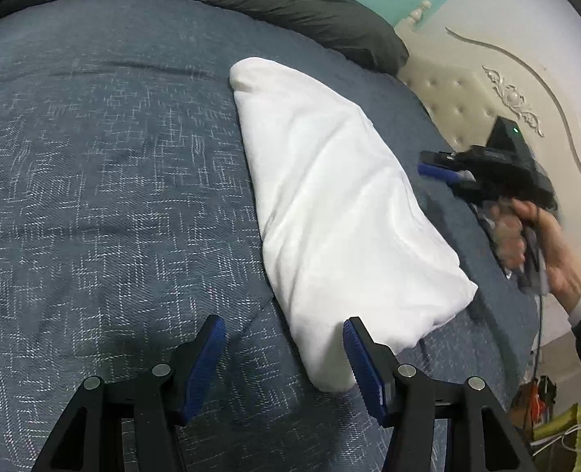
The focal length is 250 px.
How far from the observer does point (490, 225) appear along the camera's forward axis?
492 mm

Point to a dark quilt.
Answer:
(282, 5)

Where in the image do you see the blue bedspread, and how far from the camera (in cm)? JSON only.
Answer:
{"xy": [97, 186], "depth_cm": 13.0}

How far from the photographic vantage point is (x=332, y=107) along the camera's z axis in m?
0.26

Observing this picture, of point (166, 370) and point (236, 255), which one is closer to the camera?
point (166, 370)

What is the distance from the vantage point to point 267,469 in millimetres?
99

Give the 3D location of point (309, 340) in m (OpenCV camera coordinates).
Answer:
(0.011, 0.059, 0.137)

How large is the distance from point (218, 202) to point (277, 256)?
0.194 feet

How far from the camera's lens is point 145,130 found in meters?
0.17

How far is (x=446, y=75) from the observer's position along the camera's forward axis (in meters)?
0.80

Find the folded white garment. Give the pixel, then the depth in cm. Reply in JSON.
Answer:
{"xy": [335, 218], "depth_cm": 17.9}

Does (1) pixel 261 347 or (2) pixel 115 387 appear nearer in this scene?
(2) pixel 115 387

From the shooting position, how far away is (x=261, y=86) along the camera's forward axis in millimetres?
238

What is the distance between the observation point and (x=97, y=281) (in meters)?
0.11

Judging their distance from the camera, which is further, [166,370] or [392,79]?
[392,79]

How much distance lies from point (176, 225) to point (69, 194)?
0.260ft

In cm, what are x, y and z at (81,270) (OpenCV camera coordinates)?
(-11.8, 1.7, 10.8)

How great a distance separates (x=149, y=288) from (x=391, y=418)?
134 millimetres

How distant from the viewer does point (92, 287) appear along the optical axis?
10.8 centimetres

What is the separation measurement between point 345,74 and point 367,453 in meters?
0.81
